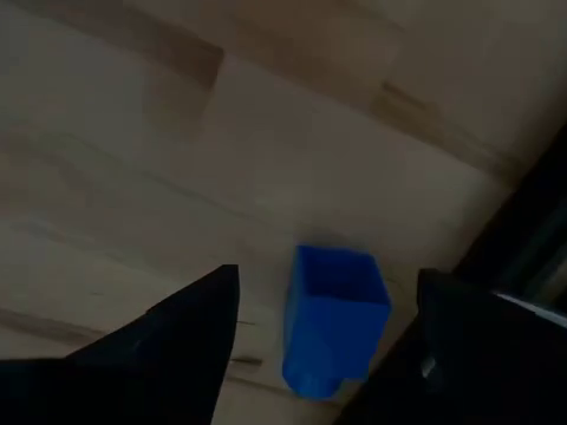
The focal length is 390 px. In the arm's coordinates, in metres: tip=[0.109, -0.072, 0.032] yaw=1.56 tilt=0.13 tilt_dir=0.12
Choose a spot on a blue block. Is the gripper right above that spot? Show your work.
Blue block: at (331, 312)
Going straight down, the gripper lands at: (322, 206)
Offset right in the picture ≈ 0.001 m
Offset up in the picture ≈ -0.026 m
Picture right, in the arm's axes = (cos(yaw), sin(yaw)) = (cos(1.56), sin(1.56)) = (0.011, 1.000)
Picture up, in the arm's axes = (-sin(yaw), cos(yaw)) = (-1.000, 0.011)
Move = offset right · picture right + offset up · picture up = 0.001 · (0.011, 1.000) + (-0.026) · (-1.000, 0.011) = (0.026, 0.001) m
New position = tip + move = (0.109, -0.072) + (0.026, 0.001) = (0.135, -0.071) m
Length of the move = √(0.026² + 0.001²) = 0.026 m
Lined up (within 0.02 m)? 0.026 ≥ 0.02, so no
